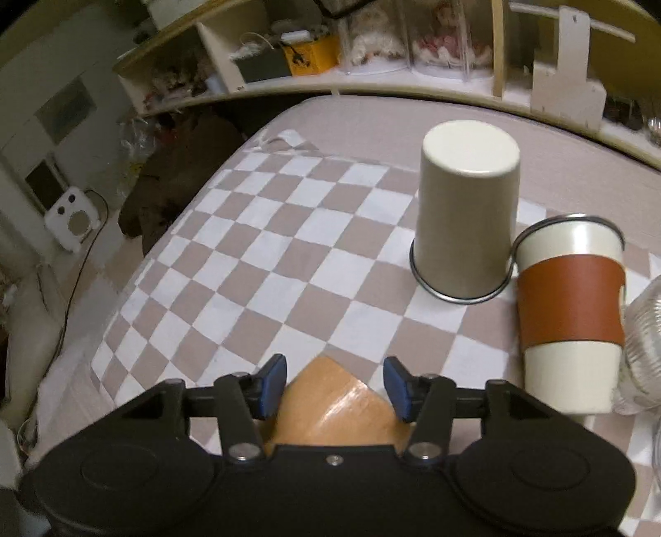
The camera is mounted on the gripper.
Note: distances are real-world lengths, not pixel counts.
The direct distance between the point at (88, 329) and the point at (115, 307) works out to 62.6 cm.
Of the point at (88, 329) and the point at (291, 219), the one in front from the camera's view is the point at (291, 219).
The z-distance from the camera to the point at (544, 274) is 14.3 cm.
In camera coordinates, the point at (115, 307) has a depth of 30.5 cm.
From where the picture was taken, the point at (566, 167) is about 31.2 cm away.
